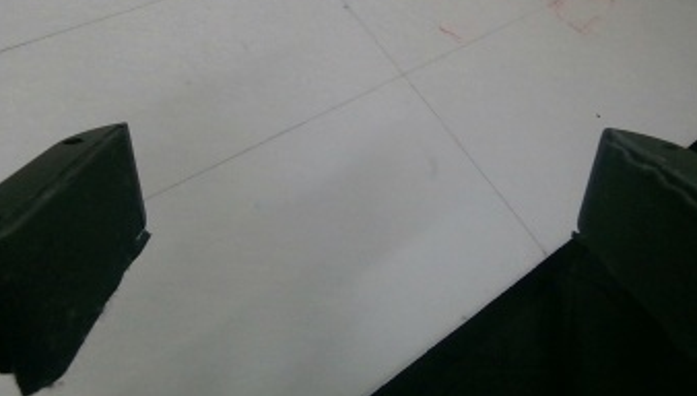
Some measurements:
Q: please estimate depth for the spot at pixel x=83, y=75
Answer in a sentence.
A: The spot at pixel x=83, y=75 lies at roughly 18.5 cm from the camera.
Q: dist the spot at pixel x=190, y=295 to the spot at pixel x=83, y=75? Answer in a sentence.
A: The segment joining the spot at pixel x=190, y=295 and the spot at pixel x=83, y=75 has a length of 10.8 cm.
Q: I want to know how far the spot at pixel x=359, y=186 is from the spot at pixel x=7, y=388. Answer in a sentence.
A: The 3D distance between the spot at pixel x=359, y=186 and the spot at pixel x=7, y=388 comes to 14.0 cm.
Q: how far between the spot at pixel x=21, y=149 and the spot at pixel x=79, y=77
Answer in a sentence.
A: As the crow flies, the spot at pixel x=21, y=149 to the spot at pixel x=79, y=77 is 3.9 cm.
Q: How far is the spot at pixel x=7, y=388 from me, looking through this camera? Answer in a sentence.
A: Measured from the camera, the spot at pixel x=7, y=388 is 13.7 cm away.
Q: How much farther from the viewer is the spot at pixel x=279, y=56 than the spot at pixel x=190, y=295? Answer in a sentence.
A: The depth of the spot at pixel x=279, y=56 minus the depth of the spot at pixel x=190, y=295 comes out to 5.0 cm.
